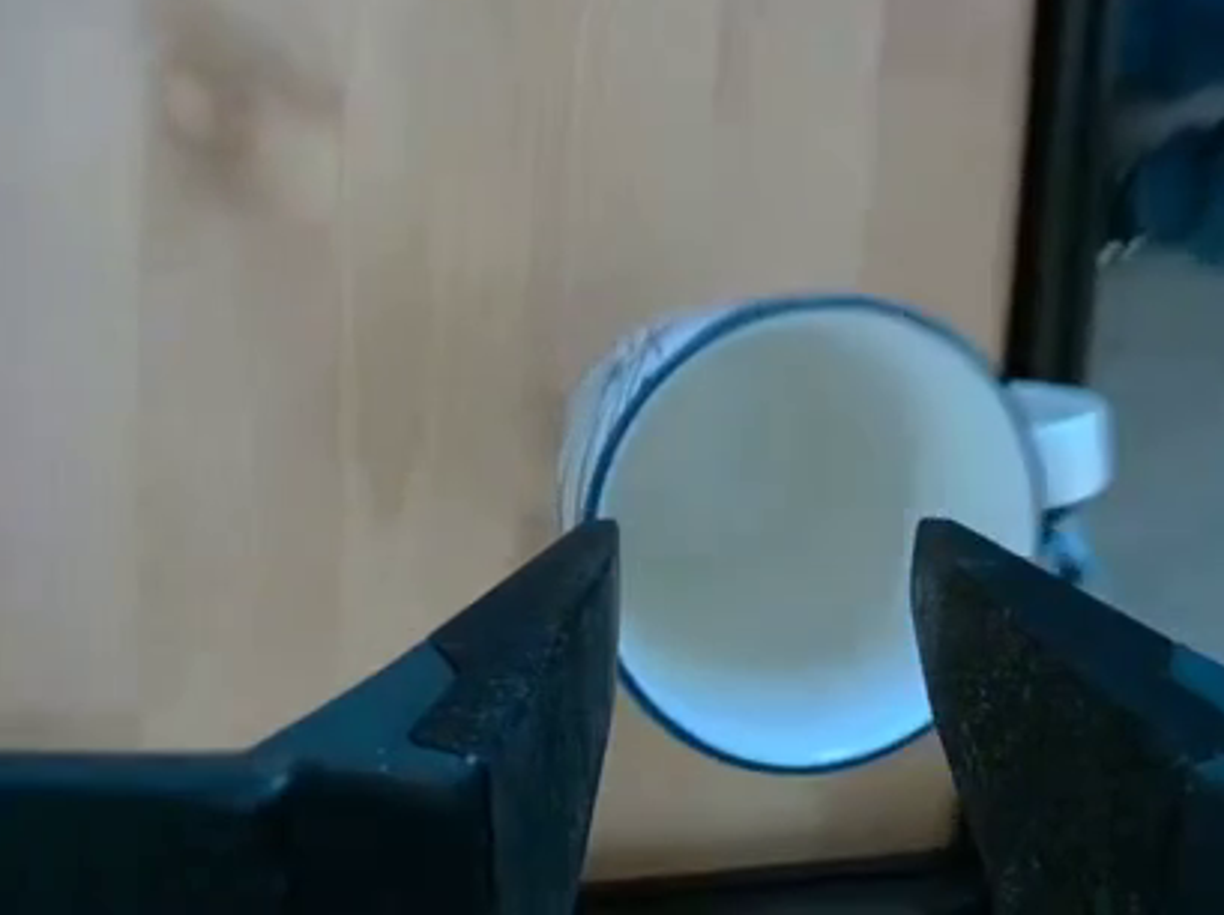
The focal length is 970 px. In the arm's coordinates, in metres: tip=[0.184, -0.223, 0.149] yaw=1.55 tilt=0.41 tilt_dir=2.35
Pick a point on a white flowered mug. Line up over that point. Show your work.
White flowered mug: pixel (794, 423)
Going straight down, the gripper lands at: (649, 487)
Gap right in the image ≈ 0.025 m
Gap up in the image ≈ 0.010 m
Image right, in the arm's axes = (cos(yaw), sin(yaw)) = (cos(1.55), sin(1.55)) = (0.021, 1.000)
Image up, in the arm's axes = (-sin(yaw), cos(yaw)) = (-1.000, 0.021)
Move = gap right · image right + gap up · image up = 0.025 · (0.021, 1.000) + 0.010 · (-1.000, 0.021) = (-0.009, 0.025) m
New position = tip + move = (0.184, -0.223) + (-0.009, 0.025) = (0.175, -0.198) m
Length of the move = √((-0.009)² + 0.025²) = 0.027 m
Already lined up (within 0.02 m)? 0.027 ≥ 0.02, so no
